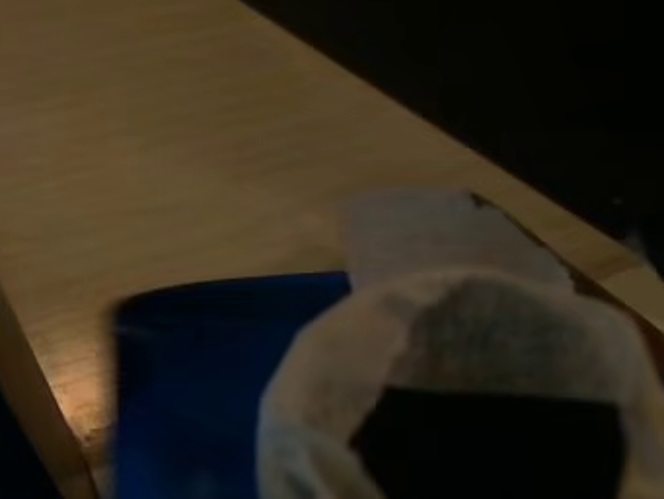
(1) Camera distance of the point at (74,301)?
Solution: Roughly 87.0 cm
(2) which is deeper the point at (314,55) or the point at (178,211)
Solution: The point at (314,55)
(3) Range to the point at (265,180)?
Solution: Roughly 98.0 cm
